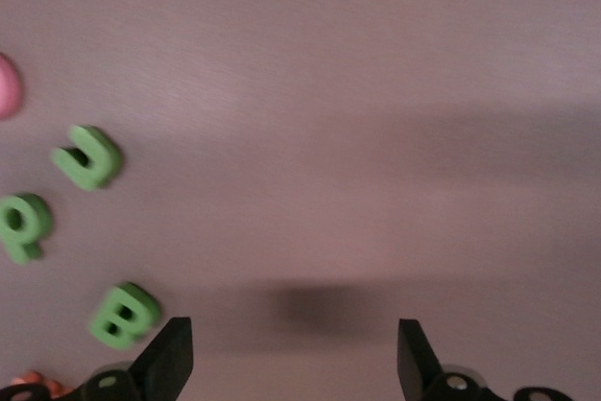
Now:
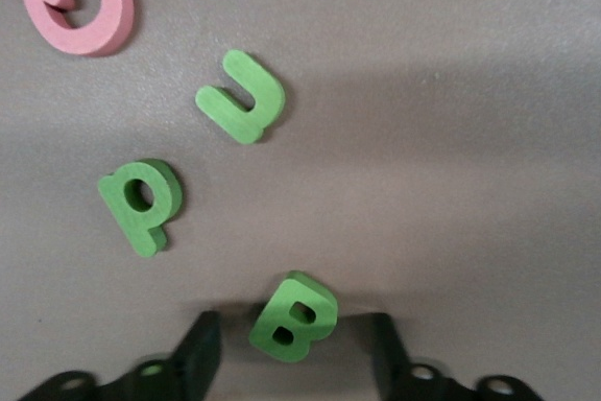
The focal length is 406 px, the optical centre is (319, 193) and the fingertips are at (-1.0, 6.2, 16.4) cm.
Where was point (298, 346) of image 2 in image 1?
[124, 337]
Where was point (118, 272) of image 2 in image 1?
out of view
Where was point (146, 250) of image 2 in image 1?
[20, 259]
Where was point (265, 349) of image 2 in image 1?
[99, 337]
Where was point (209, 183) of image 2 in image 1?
[68, 213]
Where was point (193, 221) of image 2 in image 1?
[58, 240]
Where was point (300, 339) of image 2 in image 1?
[124, 332]
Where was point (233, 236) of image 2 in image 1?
[85, 253]
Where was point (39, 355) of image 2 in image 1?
out of view
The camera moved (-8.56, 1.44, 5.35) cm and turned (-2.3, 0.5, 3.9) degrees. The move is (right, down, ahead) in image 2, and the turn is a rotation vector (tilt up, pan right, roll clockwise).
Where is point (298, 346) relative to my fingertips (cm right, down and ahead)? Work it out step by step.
Same point in image 1: (124, 337)
Lens distortion: small
Corrected for the turn = (124, 337) rotated by (2.3, -0.5, -3.9) degrees = (132, 332)
Parallax in x = 132 - 298 = -166 px
Pixels from centre = 132 - 319 = -187 px
Depth = (focal length * move right - pixels from centre * move ahead) / parallax = (406 * (-8.56) - (-187) * 5.35) / (-166) = (-3475.36 - (-1000.45)) / (-166) = -2474.91 / (-166) = 14.9 cm
Right of the camera = (x - centre x) * depth / focal length = (298 - 319) * 14.9 / 406 = -0.8 cm
Down from the camera = (y - centre y) * depth / focal length = (346 - 193) * 14.9 / 406 = 5.6 cm
Offset = (right, down, depth) - fingertips = (-0.8, 5.6, 14.9) - (-1.0, 6.2, 16.4) = (0.2, -0.6, -1.5) cm
Would closing now pinch that exact spot? yes
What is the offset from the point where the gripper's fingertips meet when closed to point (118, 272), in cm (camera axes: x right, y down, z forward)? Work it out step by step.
Same point in image 1: out of view, so can't triangulate
Estimated depth: about 15.6 cm
Right of the camera = (x - centre x) * depth / focal length = (118 - 319) * 15.6 / 406 = -7.7 cm
Down from the camera = (y - centre y) * depth / focal length = (272 - 193) * 15.6 / 406 = 3.0 cm
Offset = (right, down, depth) - fingertips = (-7.7, 3.0, 15.6) - (-1.0, 6.2, 16.4) = (-6.7, -3.2, -0.8) cm
Would closing now pinch that exact spot? no
